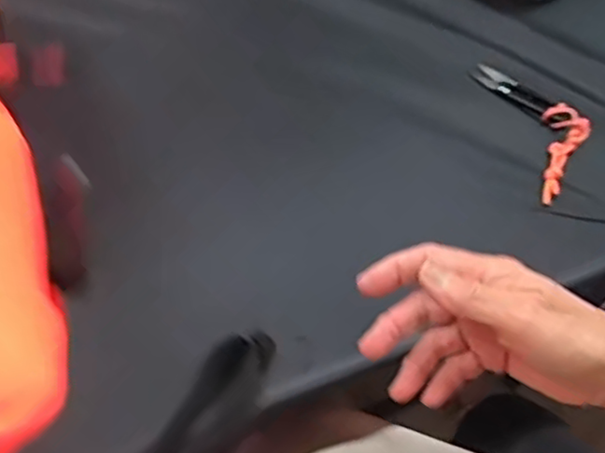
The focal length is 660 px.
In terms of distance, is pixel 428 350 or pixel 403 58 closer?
pixel 428 350

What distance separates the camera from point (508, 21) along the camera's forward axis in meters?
0.69

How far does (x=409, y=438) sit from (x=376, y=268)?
0.22 m

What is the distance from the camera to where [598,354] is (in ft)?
1.12

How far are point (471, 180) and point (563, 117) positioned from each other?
10.5 centimetres

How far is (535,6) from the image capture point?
716 mm

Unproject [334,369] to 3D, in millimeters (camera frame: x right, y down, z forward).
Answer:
(23, 105, 477)

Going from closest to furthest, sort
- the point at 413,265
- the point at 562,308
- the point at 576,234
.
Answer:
the point at 562,308, the point at 413,265, the point at 576,234

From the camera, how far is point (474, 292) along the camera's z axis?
0.36m

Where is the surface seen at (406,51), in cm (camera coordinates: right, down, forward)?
(9.8, -16.3, 65.8)

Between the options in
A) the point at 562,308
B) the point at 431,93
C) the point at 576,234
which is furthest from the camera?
the point at 431,93

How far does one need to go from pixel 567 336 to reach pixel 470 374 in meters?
0.08

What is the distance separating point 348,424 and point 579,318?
0.25 m

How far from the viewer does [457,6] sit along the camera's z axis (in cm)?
70.6

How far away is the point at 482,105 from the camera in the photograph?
634mm

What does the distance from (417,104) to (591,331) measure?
1.070 ft

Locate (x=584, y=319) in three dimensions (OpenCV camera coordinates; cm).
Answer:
(14.7, 5.0, 35.0)

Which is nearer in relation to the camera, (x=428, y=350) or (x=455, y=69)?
(x=428, y=350)

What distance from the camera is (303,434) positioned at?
1.778 ft

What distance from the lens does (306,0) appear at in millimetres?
720

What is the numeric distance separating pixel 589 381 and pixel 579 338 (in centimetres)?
2.8

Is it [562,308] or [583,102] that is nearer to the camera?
[562,308]

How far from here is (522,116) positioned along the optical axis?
2.075 ft
